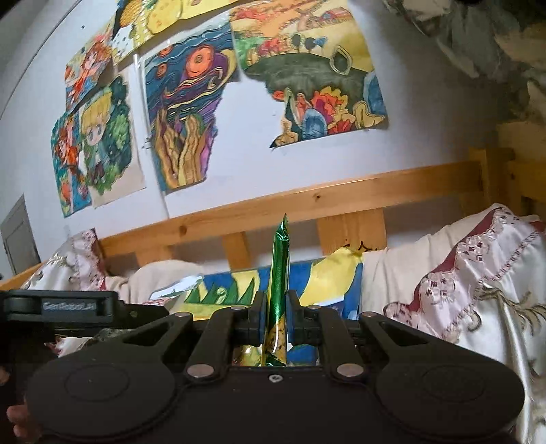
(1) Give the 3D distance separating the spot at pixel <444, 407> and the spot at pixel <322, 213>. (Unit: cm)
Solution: It comes to 40.7 cm.
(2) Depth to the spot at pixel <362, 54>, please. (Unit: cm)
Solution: About 38.7 cm from the camera.
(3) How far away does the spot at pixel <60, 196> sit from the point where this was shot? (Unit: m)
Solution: The camera is 0.709 m from the spot at pixel <60, 196>.
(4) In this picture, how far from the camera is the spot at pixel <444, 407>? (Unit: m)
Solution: I'd say 0.036 m.
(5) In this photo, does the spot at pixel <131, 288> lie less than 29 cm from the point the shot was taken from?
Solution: no
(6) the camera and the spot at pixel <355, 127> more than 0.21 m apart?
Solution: yes
